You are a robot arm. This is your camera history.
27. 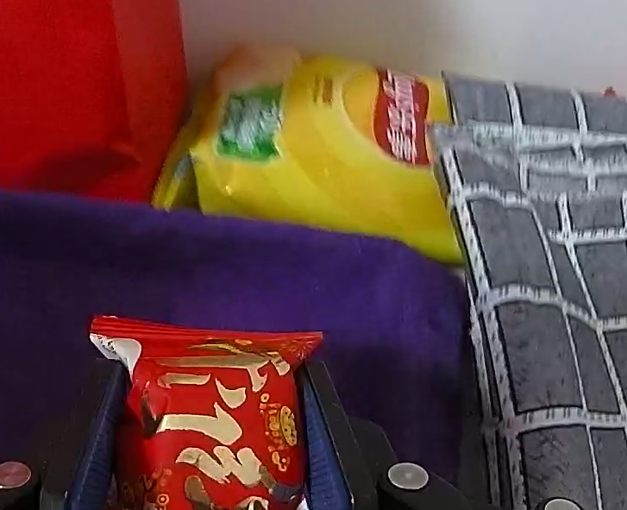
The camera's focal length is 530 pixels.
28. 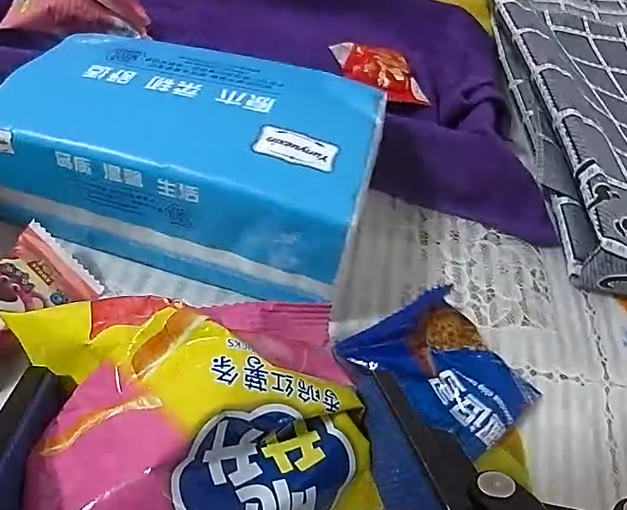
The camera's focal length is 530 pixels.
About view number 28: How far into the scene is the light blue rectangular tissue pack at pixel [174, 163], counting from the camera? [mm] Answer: about 163 millimetres
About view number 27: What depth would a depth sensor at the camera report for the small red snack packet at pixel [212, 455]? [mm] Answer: about 94 millimetres
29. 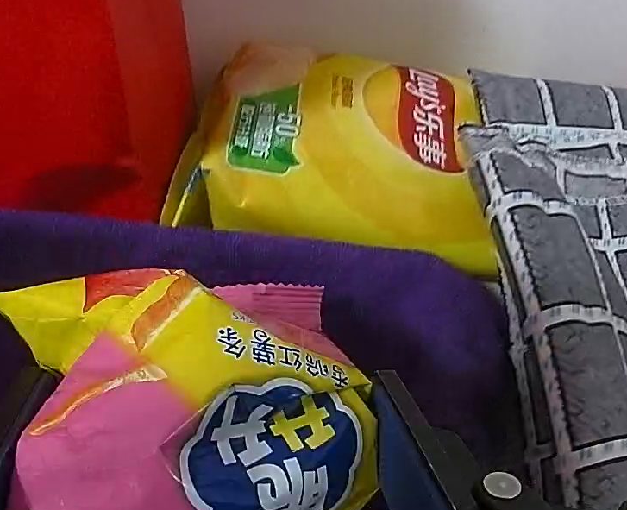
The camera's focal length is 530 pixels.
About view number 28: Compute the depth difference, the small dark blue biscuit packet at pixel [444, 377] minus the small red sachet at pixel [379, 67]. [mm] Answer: about -132 millimetres
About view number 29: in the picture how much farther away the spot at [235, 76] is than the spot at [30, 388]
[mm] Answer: about 148 millimetres
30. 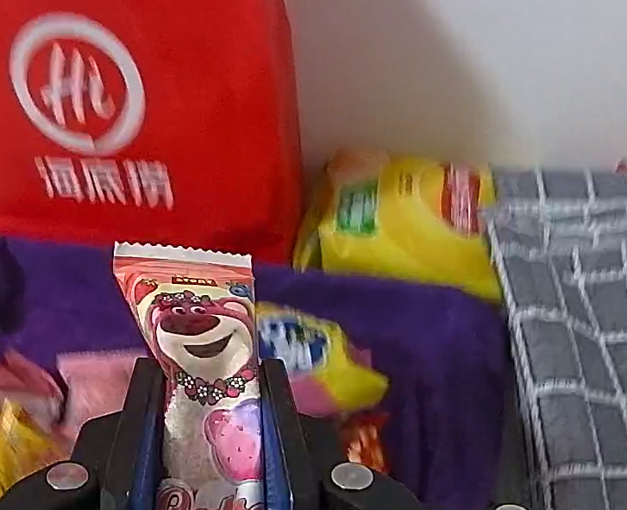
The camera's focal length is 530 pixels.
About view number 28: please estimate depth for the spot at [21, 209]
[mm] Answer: about 197 millimetres
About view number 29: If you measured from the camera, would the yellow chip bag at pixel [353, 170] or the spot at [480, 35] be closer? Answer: the yellow chip bag at pixel [353, 170]
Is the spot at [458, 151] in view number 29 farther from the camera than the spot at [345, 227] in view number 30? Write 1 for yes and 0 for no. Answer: 0
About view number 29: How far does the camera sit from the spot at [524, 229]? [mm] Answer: about 166 millimetres
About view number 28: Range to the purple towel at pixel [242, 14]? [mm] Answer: about 384 millimetres
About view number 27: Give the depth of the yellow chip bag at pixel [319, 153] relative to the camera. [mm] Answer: about 232 millimetres
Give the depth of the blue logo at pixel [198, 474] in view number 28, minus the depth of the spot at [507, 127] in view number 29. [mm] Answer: -129 millimetres
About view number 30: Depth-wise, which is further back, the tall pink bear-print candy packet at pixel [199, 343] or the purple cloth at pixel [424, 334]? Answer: the purple cloth
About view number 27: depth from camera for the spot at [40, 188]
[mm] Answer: about 209 millimetres
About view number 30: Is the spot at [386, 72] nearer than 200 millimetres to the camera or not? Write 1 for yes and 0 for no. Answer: 0
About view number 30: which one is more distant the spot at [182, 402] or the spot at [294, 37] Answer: the spot at [294, 37]
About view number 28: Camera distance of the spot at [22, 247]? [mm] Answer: about 177 millimetres
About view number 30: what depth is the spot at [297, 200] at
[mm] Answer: about 346 millimetres
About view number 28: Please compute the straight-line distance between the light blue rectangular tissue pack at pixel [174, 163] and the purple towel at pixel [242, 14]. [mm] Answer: about 272 millimetres
